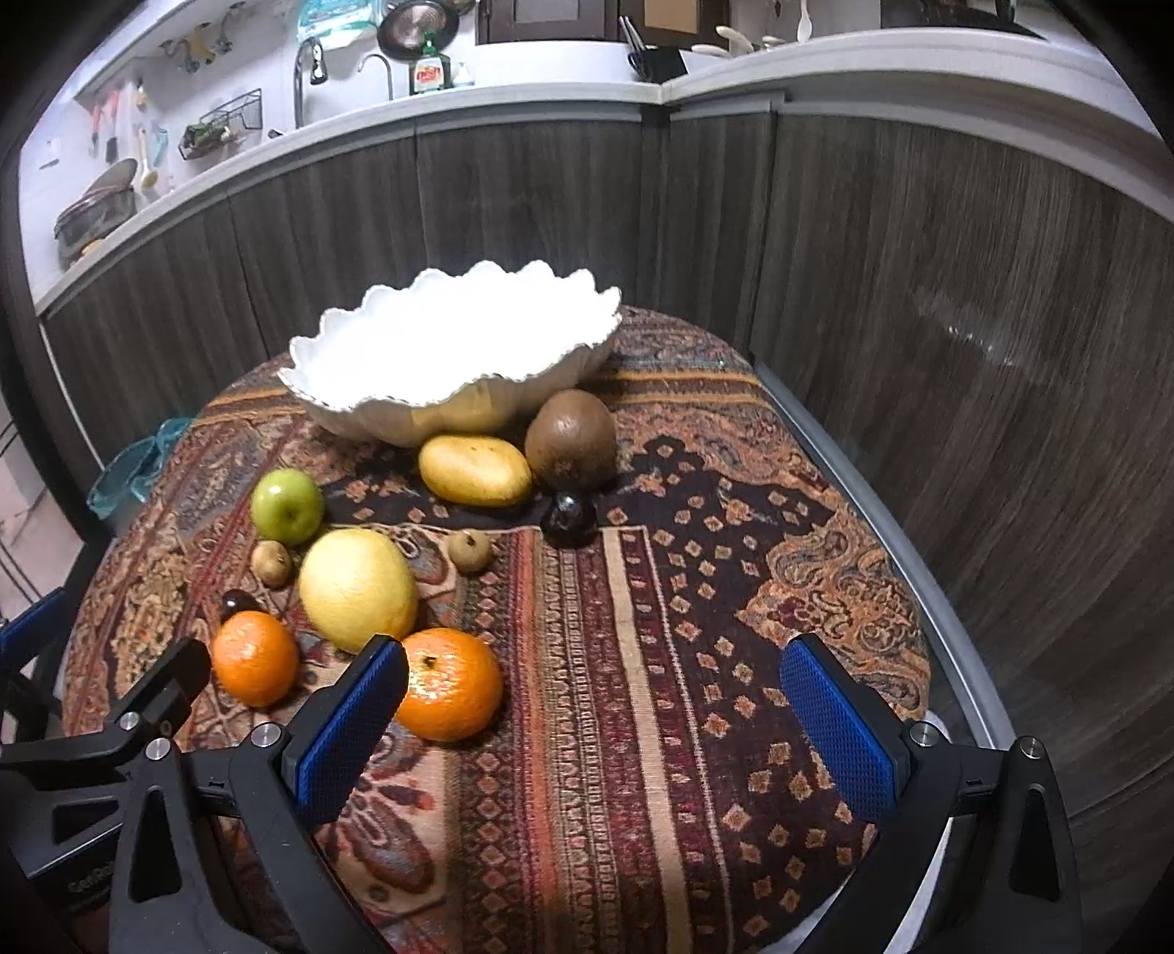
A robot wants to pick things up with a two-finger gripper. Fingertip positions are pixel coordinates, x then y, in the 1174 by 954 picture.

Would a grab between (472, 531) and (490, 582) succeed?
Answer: Yes

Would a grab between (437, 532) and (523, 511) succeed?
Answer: No

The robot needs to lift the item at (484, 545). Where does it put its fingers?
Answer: [[453, 588], [491, 527]]

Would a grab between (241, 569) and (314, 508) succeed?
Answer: No

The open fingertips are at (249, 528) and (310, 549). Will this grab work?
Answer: Yes

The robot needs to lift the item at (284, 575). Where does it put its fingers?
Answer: [[249, 520], [321, 548]]

